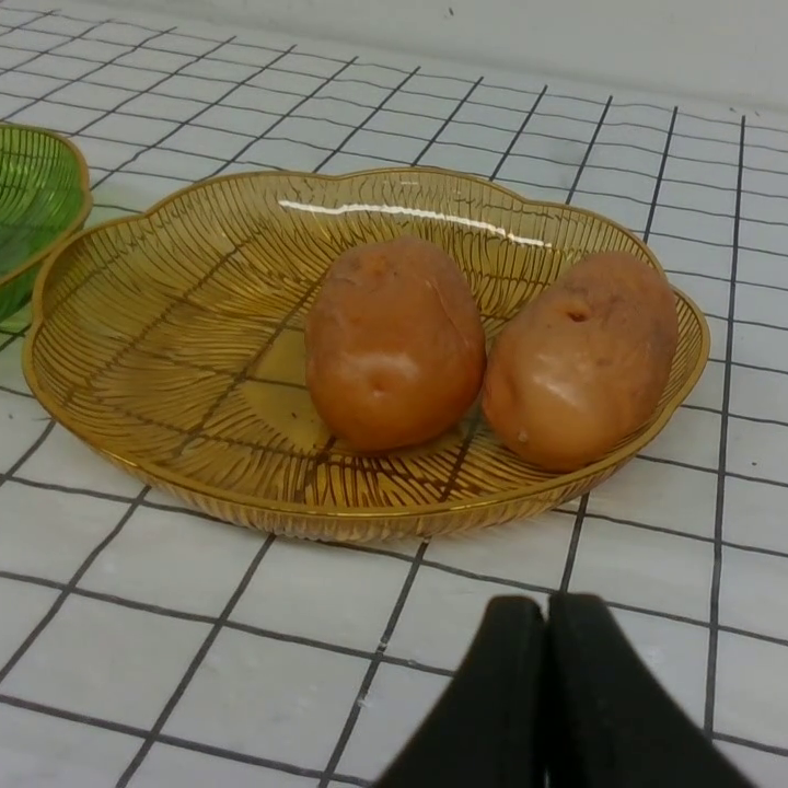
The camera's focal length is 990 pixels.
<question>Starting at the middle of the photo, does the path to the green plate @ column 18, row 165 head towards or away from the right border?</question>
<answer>Away from</answer>
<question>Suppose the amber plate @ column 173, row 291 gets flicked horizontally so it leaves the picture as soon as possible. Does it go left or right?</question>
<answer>Left</answer>
